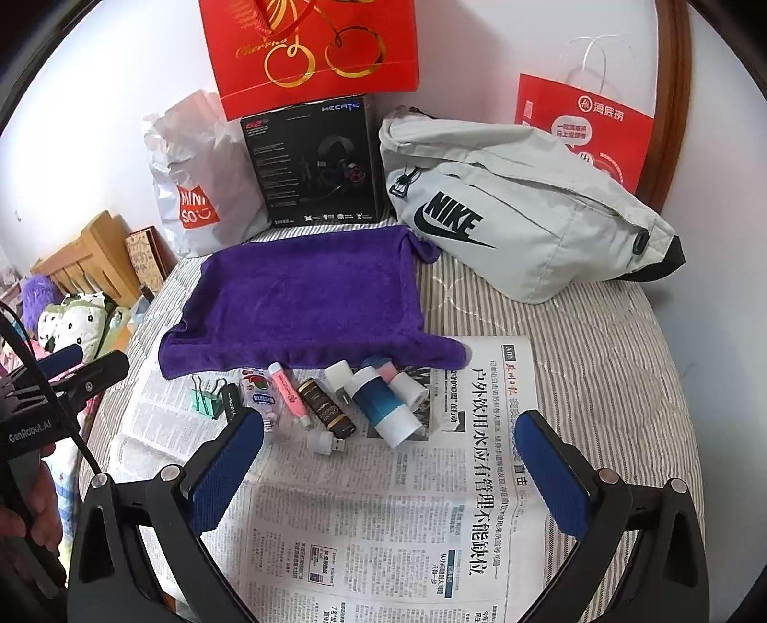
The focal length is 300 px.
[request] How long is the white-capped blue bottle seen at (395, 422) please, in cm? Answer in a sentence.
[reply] Judging from the image, the white-capped blue bottle seen at (395, 422) is about 7.4 cm long.
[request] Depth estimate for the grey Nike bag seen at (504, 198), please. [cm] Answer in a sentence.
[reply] In camera coordinates, the grey Nike bag seen at (504, 198) has a depth of 30.2 cm.
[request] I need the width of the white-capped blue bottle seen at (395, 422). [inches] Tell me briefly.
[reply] The white-capped blue bottle seen at (395, 422) measures 1.3 in across.
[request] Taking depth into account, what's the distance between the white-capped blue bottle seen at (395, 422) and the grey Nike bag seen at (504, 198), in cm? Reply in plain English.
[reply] Straight-line distance, the white-capped blue bottle seen at (395, 422) to the grey Nike bag seen at (504, 198): 27.3 cm.
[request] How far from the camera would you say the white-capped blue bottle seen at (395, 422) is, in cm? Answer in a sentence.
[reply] In camera coordinates, the white-capped blue bottle seen at (395, 422) has a depth of 24.8 cm.
